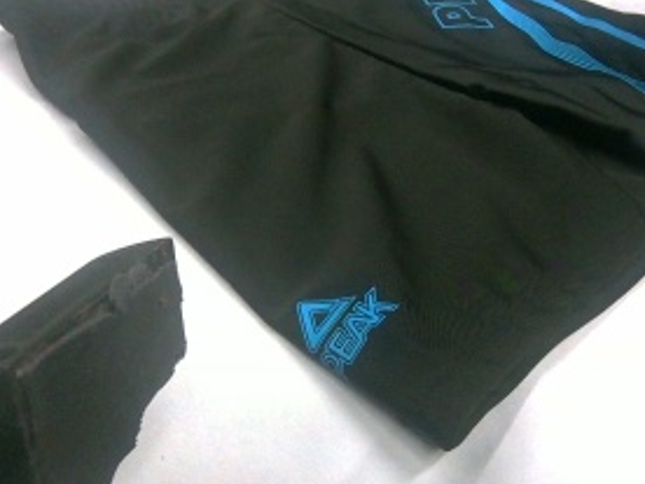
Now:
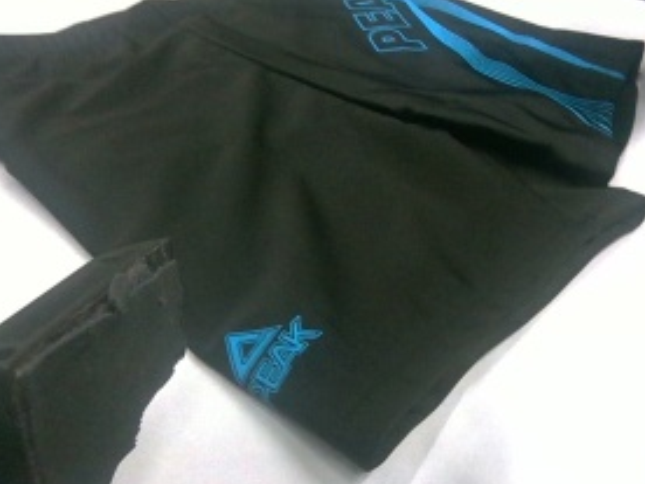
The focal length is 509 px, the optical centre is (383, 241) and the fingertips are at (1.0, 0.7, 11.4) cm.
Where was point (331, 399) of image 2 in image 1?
[408, 374]
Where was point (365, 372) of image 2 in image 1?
[444, 350]
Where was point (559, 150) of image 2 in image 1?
[636, 136]
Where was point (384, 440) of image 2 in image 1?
[464, 421]
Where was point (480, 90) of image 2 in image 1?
[552, 70]
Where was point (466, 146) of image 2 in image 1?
[538, 127]
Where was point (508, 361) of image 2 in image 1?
[584, 346]
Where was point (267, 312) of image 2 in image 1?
[340, 282]
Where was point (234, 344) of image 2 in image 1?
[307, 313]
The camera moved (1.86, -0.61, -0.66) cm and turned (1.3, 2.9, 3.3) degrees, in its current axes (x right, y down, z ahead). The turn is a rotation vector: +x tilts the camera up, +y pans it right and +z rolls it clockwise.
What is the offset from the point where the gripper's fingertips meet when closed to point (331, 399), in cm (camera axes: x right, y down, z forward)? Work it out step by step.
Same point in image 1: (408, 374)
Lens distortion: small
Corrected for the turn = (408, 374) rotated by (-1.3, -2.9, -3.3) degrees = (390, 385)
Shift in x = 390 - 331 = 59 px
Pixels from centre = 390 - 383 = 7 px
Depth = (focal length · move right - pixels from centre · move ahead) / shift = (509 · 1.86 - 7 · (-0.66)) / 59 = (946.74 - (-4.62)) / 59 = 951.36 / 59 = 16.1 cm
Right of the camera = (x - centre x) · depth / focal length = (331 - 383) · 16.1 / 509 = -1.6 cm
Down from the camera = (y - centre y) · depth / focal length = (399 - 241) · 16.1 / 509 = 5.0 cm
Offset = (right, down, depth) - fingertips = (-1.6, 5.0, 16.1) - (1.0, 0.7, 11.4) = (-2.6, 4.3, 4.7) cm
Would closing now pinch that exact spot? no
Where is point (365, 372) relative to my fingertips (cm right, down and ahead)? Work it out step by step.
Same point in image 1: (444, 350)
Lens distortion: small
Corrected for the turn = (444, 350) rotated by (-1.3, -2.9, -3.3) degrees = (425, 359)
Shift in x = 425 - 365 = 60 px
Pixels from centre = 425 - 383 = 42 px
Depth = (focal length · move right - pixels from centre · move ahead) / shift = (509 · 1.86 - 42 · (-0.66)) / 60 = (946.74 - (-27.72)) / 60 = 974.46 / 60 = 16.2 cm
Right of the camera = (x - centre x) · depth / focal length = (365 - 383) · 16.2 / 509 = -0.6 cm
Down from the camera = (y - centre y) · depth / focal length = (372 - 241) · 16.2 / 509 = 4.2 cm
Offset = (right, down, depth) - fingertips = (-0.6, 4.2, 16.2) - (1.0, 0.7, 11.4) = (-1.6, 3.5, 4.8) cm
Would closing now pinch that exact spot? no
